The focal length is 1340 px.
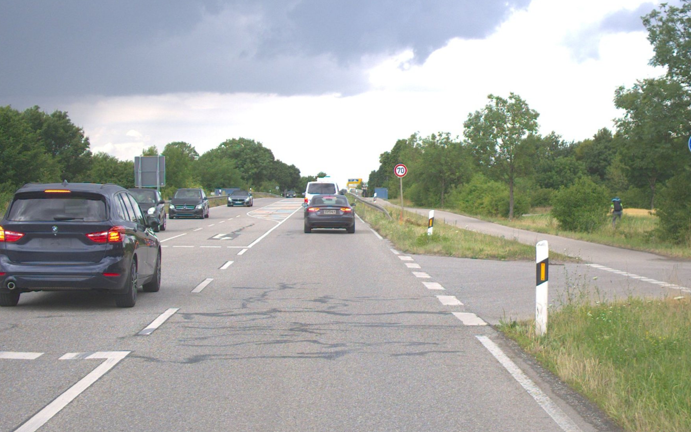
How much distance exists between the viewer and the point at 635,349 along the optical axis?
448 inches

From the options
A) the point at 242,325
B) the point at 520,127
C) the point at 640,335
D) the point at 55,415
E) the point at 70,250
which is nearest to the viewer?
the point at 55,415

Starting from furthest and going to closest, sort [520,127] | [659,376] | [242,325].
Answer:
[520,127], [242,325], [659,376]

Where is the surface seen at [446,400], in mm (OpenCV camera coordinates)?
(753, 1367, 10001)

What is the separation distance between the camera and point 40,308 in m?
17.3

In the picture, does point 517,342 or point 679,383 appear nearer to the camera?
point 679,383

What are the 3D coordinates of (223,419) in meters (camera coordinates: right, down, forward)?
(-0.83, 1.37, 9.13)

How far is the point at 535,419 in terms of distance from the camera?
9275 mm

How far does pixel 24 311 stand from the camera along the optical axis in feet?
56.1

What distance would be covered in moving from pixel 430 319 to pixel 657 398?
7212 millimetres

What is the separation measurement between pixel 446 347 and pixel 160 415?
471 cm

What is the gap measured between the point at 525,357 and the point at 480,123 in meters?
56.5

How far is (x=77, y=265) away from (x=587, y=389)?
328 inches

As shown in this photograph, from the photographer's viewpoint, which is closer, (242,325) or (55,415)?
(55,415)

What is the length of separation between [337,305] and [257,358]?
5580 mm

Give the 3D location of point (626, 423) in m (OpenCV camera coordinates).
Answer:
(1.83, 1.34, 8.74)

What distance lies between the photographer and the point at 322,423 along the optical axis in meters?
8.95

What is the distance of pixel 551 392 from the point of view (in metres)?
10.5

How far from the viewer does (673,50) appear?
112 feet

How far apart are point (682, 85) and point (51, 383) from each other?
82.9 feet

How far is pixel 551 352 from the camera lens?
12.6 metres

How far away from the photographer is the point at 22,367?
11.7 meters
